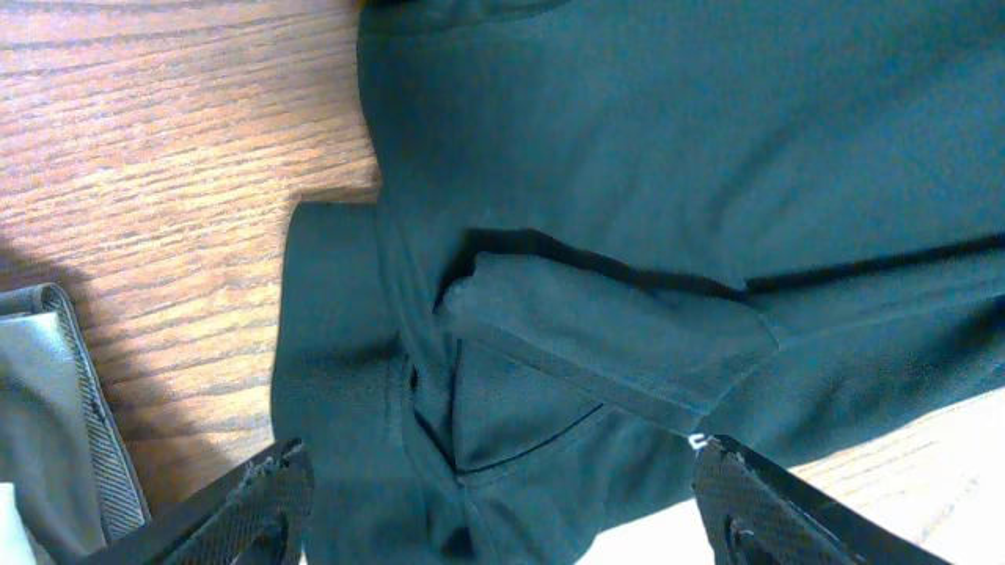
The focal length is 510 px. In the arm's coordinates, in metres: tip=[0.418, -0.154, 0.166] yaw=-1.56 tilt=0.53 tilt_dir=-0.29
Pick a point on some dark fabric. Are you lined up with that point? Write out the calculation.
Dark fabric: at (676, 245)
Going straight down, the gripper lands at: (447, 367)
Gap right in the image ≈ 0.127 m
Gap up in the image ≈ 0.067 m
Image right, in the arm's axes = (cos(yaw), sin(yaw)) = (cos(-1.56), sin(-1.56)) = (0.011, -1.000)
Image up, in the arm's axes = (-sin(yaw), cos(yaw)) = (1.000, 0.011)
Move = gap right × image right + gap up × image up = 0.127 × (0.011, -1.000) + 0.067 × (1.000, 0.011) = (0.068, -0.126) m
Target = tip + move = (0.418, -0.154) + (0.068, -0.126) = (0.486, -0.280) m
Length of the move = √(0.068² + (-0.126)²) = 0.143 m
Lined up (within 0.02 m)? 0.143 ≥ 0.02, so no
